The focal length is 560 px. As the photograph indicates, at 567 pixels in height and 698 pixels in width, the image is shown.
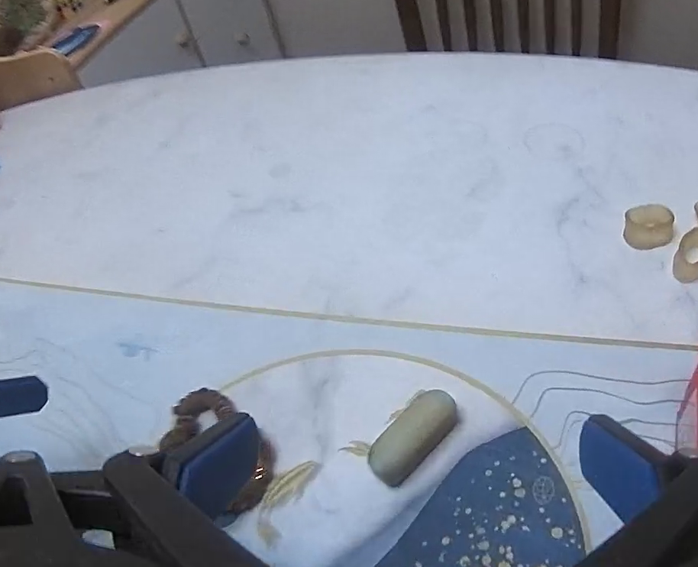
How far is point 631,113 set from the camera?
0.389 meters

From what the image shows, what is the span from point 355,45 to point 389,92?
2.778 ft

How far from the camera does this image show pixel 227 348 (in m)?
0.343

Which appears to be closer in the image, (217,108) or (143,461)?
(143,461)

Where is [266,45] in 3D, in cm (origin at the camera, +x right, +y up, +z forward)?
(-20.0, 53.9, 121.5)

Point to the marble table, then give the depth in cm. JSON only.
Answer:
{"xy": [397, 166], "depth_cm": 41.1}

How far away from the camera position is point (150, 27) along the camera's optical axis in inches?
33.52

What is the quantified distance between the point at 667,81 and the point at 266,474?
1.411ft

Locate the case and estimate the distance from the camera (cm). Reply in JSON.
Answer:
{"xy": [414, 437], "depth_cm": 25.6}

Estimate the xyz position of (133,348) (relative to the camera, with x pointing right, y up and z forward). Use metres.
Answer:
(-0.146, -0.043, 0.363)

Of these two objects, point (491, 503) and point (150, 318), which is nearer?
point (491, 503)

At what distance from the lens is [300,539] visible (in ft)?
0.839

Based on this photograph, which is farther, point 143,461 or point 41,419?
point 41,419

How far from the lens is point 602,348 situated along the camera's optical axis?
27.7 centimetres

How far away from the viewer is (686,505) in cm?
6.8

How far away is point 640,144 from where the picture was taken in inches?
14.42

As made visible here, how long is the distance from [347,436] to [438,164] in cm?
21.1

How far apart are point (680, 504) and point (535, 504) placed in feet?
0.612

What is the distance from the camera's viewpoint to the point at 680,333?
0.269 m

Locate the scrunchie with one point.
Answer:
(206, 418)
